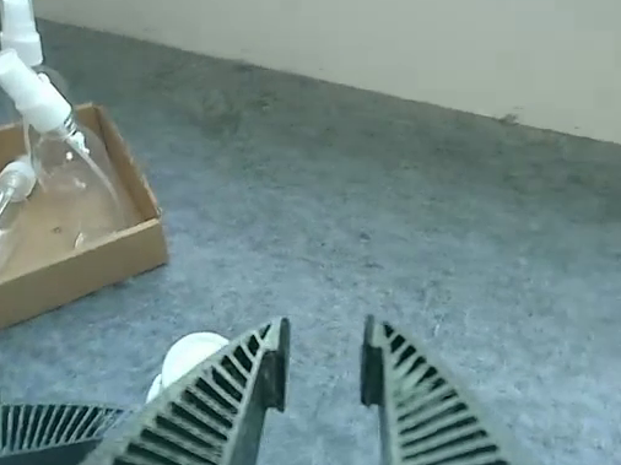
Which is nearer to us in this shot, the pale wall at (416, 7) or the box at (49, 281)?
the box
What's the distance from my viewpoint to the surface at (112, 192)? A rough figure will do. Say it as you would aloud.
three hundred sixty-three millimetres
Estimate the distance from the camera to the surface at (350, 244). A rough figure will do. Say it as you would aloud.
four hundred one millimetres
